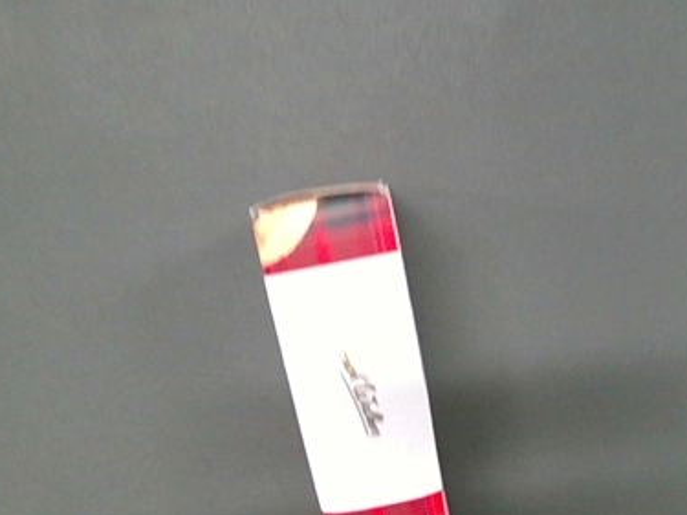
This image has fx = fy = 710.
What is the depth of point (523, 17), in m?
0.273
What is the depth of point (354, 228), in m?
0.206
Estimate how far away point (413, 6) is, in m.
0.271
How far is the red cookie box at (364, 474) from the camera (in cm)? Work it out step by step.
Actual span: about 4.0 cm
Edges: (314, 484), (438, 460)
Apparent span = sqrt((438 - 314)^2 + (484 - 460)^2) = 126 px
Distance = focal length * actual span / apparent span = 710 * 4.0 / 126 = 22.5 cm
